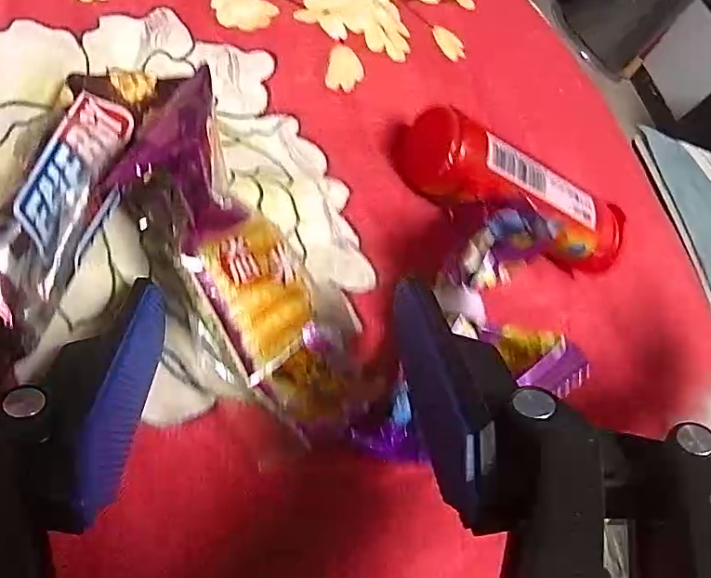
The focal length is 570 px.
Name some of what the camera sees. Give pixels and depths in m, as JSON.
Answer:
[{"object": "crinkled yellow-and-purple foil snack packet", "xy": [266, 310], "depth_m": 0.112}, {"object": "silver-and-blue foil bar wrapper", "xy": [54, 218], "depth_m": 0.093}, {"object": "barcode label", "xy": [506, 181], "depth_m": 0.170}]

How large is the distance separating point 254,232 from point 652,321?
197 mm

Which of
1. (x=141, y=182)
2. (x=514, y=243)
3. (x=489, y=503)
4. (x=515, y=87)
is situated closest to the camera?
(x=489, y=503)

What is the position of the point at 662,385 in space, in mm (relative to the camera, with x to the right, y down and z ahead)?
(128, 46, 214)

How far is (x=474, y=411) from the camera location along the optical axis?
8.4 cm

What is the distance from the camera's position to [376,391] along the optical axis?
133mm

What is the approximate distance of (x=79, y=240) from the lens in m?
0.099

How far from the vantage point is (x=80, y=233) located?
0.325ft

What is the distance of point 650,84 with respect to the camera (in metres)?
2.201

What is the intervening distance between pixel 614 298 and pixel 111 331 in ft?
0.633

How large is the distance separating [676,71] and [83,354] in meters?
2.631

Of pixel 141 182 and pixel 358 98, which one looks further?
pixel 358 98

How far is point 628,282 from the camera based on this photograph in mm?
228

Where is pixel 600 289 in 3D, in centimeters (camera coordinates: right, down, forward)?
(9.7, 0.4, 21.3)

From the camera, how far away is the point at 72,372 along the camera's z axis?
79mm

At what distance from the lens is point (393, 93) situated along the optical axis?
0.186 m

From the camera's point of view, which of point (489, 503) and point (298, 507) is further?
point (298, 507)

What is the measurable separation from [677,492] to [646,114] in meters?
2.569
